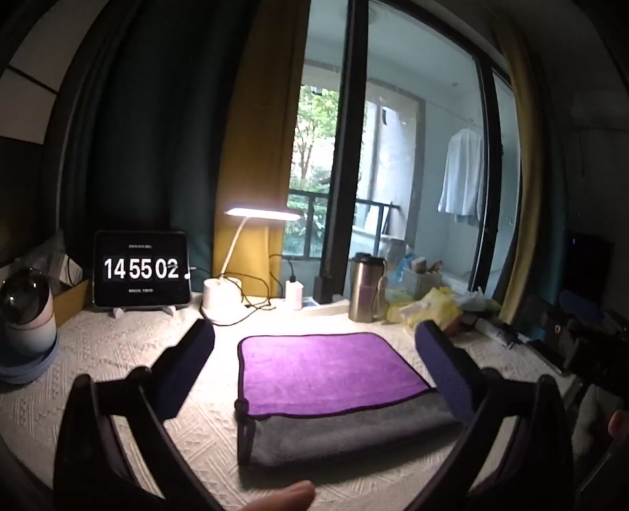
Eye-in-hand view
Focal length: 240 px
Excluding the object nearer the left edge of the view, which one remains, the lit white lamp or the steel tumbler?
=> the steel tumbler
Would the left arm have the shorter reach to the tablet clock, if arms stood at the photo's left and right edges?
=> yes
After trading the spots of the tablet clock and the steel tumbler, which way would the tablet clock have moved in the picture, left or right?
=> right
